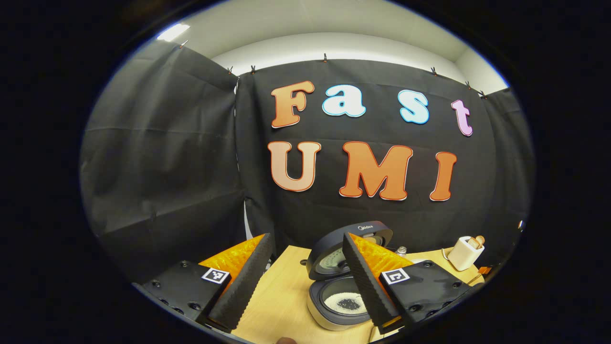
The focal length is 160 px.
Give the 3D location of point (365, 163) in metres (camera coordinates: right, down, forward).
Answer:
(0.296, -0.060, 0.708)

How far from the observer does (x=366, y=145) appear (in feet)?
2.29

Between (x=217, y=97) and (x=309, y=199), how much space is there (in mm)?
930

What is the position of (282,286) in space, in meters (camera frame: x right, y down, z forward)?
(-0.096, 0.530, 0.464)

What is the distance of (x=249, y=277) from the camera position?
0.08m

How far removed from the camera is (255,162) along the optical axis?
0.94 m

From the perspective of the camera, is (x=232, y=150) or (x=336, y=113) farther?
(x=232, y=150)

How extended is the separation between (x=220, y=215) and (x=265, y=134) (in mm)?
604

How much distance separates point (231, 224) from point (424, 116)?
1.34 m

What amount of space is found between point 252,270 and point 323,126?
0.78 meters

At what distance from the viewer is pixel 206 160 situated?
2.234 feet

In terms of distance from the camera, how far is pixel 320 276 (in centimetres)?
32.2

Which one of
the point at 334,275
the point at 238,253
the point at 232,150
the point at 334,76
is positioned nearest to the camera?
the point at 238,253

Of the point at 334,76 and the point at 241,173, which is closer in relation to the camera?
the point at 334,76

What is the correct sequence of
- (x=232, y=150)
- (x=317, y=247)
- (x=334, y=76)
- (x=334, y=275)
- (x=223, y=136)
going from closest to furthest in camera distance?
(x=317, y=247) → (x=334, y=275) → (x=334, y=76) → (x=223, y=136) → (x=232, y=150)

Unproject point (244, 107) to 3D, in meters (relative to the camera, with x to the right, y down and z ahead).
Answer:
(-0.428, -0.524, 0.903)

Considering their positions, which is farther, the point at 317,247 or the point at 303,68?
the point at 303,68

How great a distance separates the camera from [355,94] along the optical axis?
0.69 metres

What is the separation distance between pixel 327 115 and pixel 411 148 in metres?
0.49

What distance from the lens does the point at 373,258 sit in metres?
0.09

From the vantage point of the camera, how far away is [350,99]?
70.5 cm

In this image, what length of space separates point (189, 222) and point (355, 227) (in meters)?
0.69

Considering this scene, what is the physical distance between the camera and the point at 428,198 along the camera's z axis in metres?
0.62
